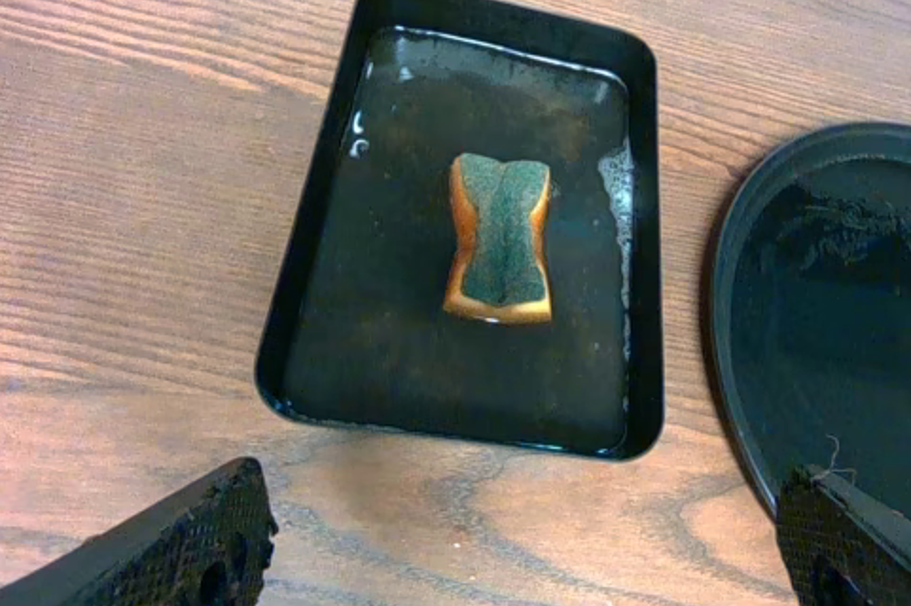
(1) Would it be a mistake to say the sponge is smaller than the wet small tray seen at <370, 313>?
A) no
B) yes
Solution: A) no
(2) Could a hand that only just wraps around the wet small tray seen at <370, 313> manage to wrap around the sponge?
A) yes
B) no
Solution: A) yes
